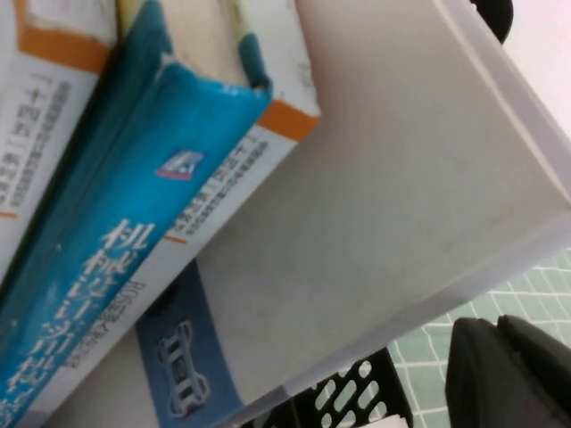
point (x=530, y=411) or the blue-spined book near (x=108, y=232) farther away: the blue-spined book near (x=108, y=232)
point-to-point distance the blue-spined book near (x=108, y=232)–point (x=170, y=61): 0.037 m
range delta point (x=336, y=275) minus point (x=170, y=61): 0.041 m
depth at point (x=446, y=190): 0.101 m
sensor-to-point (x=374, y=144) distance: 0.112 m
